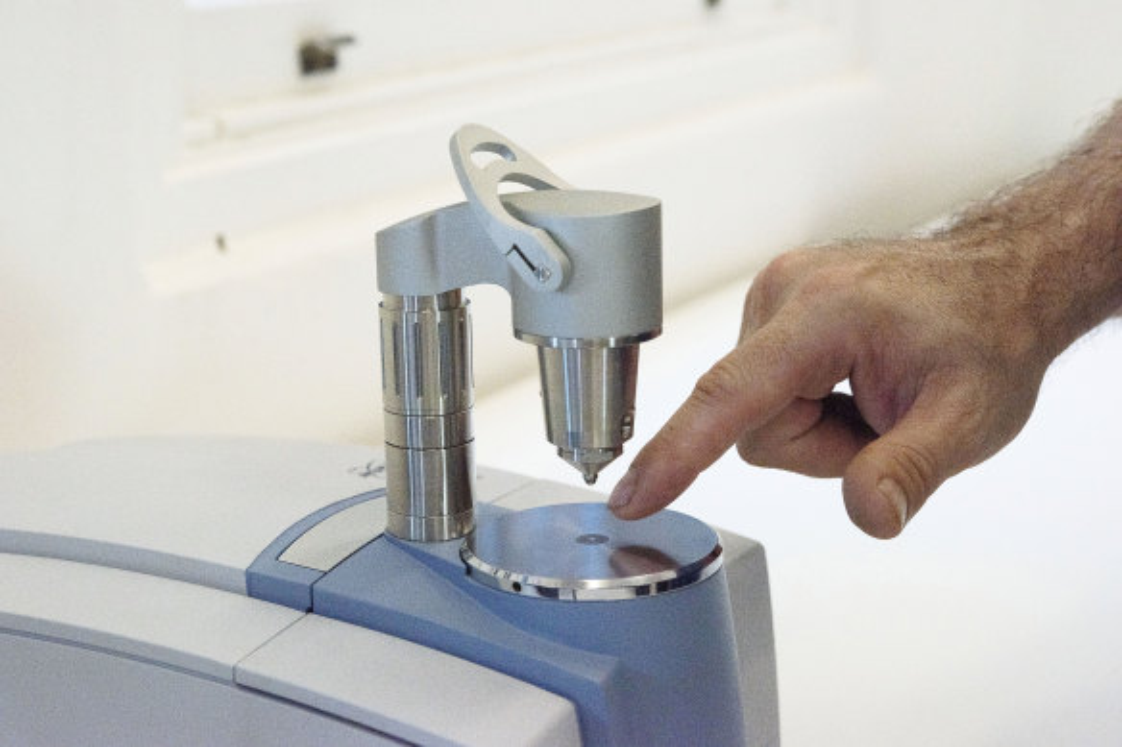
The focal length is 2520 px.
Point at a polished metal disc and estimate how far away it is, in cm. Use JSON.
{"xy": [590, 554], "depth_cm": 89.4}
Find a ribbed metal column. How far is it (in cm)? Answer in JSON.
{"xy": [427, 415], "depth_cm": 91.1}
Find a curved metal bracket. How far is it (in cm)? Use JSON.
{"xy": [494, 212], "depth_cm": 83.8}
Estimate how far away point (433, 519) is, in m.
0.92
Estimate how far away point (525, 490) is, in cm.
100.0
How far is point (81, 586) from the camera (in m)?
0.92
